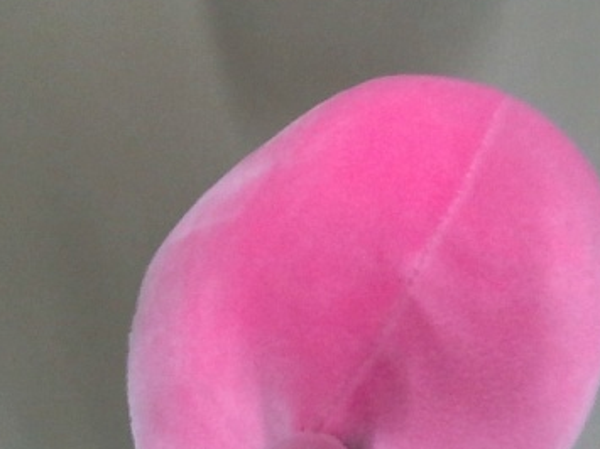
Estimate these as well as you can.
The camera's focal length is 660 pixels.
[request] Depth of the toy located at (387, 306) from the viewer? Roughly is fine.
[reply] 7 in
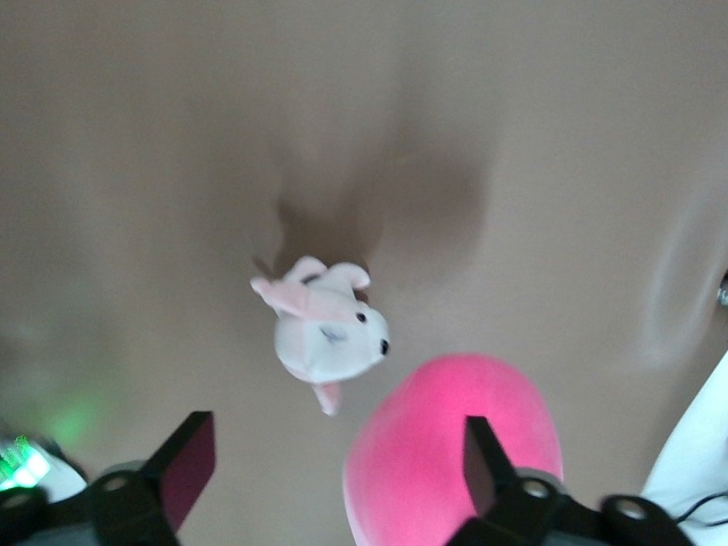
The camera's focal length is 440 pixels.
[request] Depth of point (668, 302) from the viewer? Roughly is fine.
[reply] 20 in
